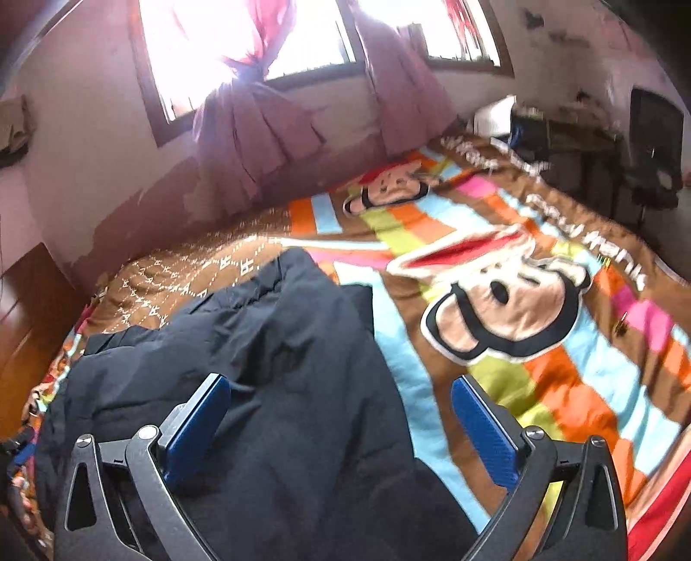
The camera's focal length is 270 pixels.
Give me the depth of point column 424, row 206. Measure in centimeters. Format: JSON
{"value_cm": 69.2}
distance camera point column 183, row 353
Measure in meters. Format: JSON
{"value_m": 0.158}
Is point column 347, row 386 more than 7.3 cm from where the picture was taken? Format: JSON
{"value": true}
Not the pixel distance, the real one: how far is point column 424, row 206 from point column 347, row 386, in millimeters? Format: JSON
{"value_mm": 681}
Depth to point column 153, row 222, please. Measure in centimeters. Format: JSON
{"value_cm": 90.9}
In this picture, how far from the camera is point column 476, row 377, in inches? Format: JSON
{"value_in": 10.4}
